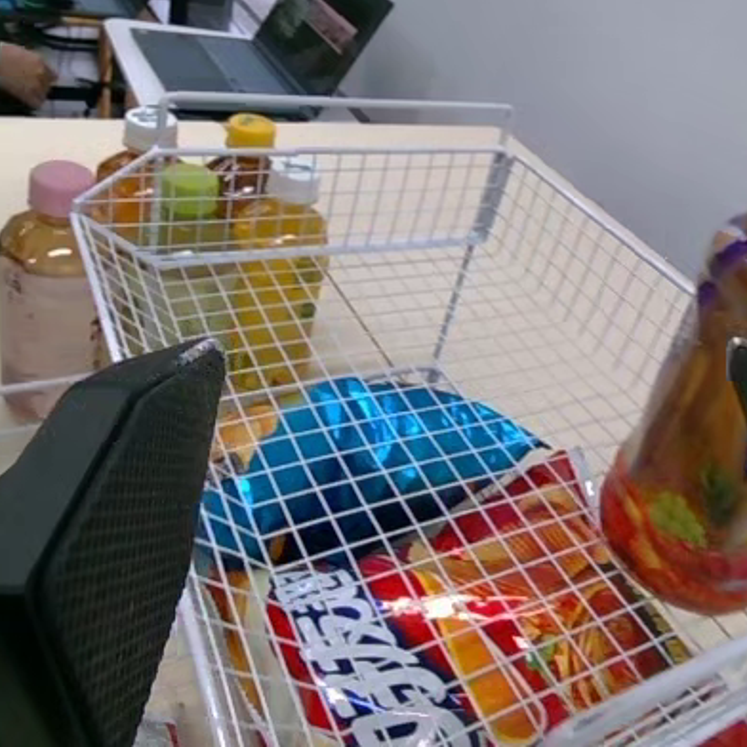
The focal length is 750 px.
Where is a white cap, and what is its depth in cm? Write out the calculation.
Location: (143, 122)
Edge pixels: (124, 129), (176, 129)
Size in pixels = 176 - 124 = 52 px
Real size: about 2.9 cm
Depth = focal length * real size / size in pixels = 750 * 2.9 / 52 = 41.8 cm
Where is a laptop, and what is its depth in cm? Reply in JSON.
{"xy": [326, 14], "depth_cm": 118.0}
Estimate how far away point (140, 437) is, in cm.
7.1
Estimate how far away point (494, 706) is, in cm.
25.4
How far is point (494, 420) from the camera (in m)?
0.35
